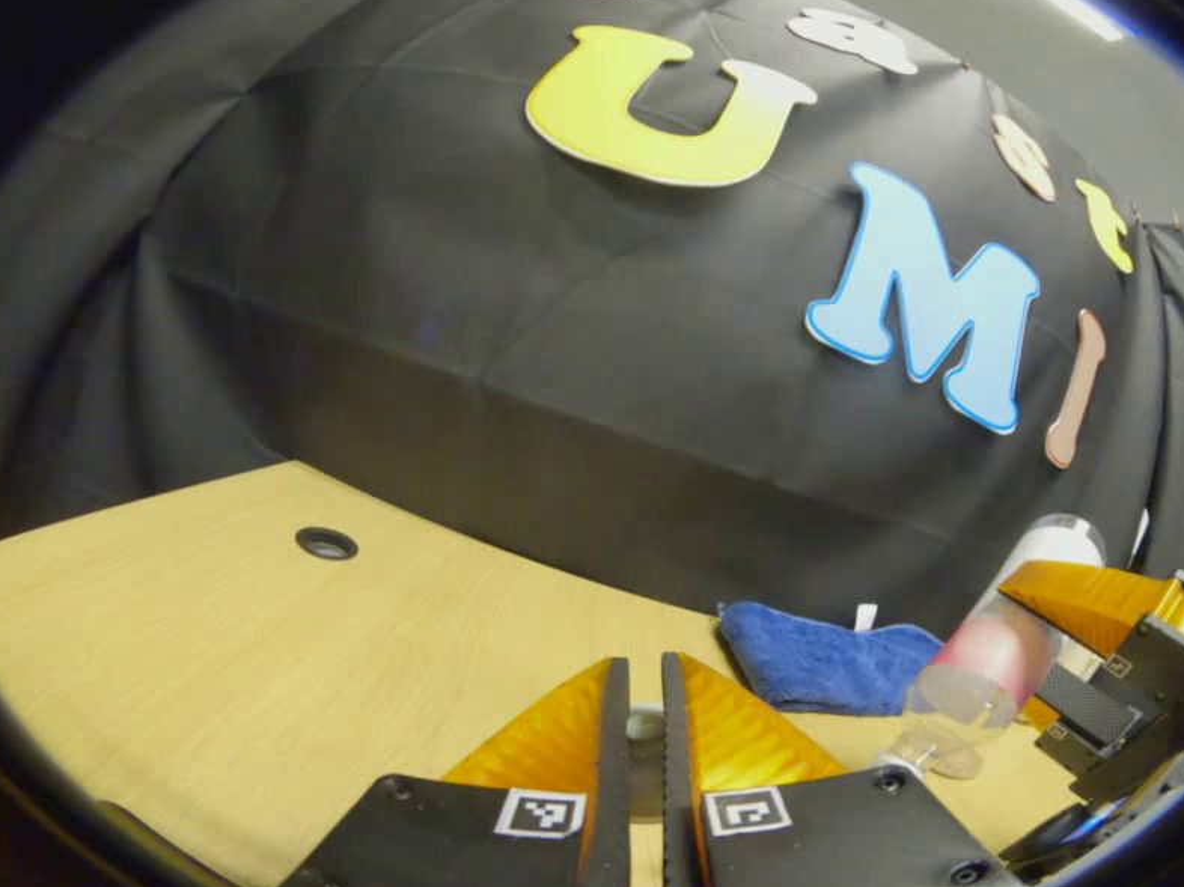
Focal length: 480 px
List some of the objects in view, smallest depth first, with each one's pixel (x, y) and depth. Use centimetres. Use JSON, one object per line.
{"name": "blue cloth pouch", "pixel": [791, 663], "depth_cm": 39.4}
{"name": "yellow letter U", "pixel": [579, 106], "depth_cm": 43.9}
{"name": "blue letter M", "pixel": [898, 247], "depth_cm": 51.2}

